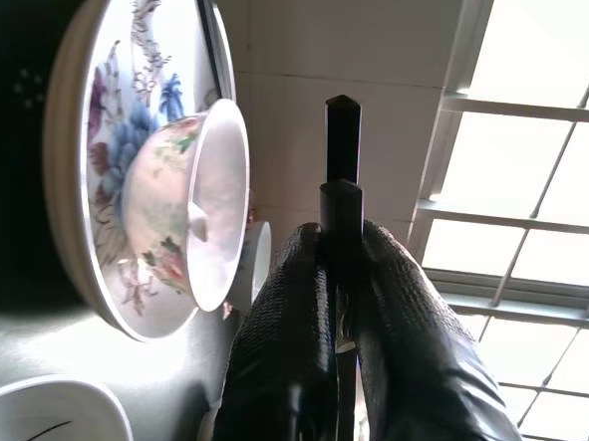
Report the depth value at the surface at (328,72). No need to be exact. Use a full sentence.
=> The camera is separated from the surface at (328,72) by 19 inches.
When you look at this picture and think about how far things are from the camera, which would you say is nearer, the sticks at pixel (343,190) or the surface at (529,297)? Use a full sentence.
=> Looking at the sticks at pixel (343,190) and the surface at (529,297), what sits nearer the lens is the sticks at pixel (343,190).
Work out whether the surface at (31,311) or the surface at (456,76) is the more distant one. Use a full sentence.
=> Of the two, the surface at (31,311) and the surface at (456,76), the farther is the surface at (456,76).
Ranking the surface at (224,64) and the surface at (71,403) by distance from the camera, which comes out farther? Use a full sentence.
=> Given the surface at (224,64) and the surface at (71,403), the farther one from the lens is the surface at (224,64).
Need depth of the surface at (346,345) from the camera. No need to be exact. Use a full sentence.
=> From where the picture was taken, the surface at (346,345) is about 3 inches away.
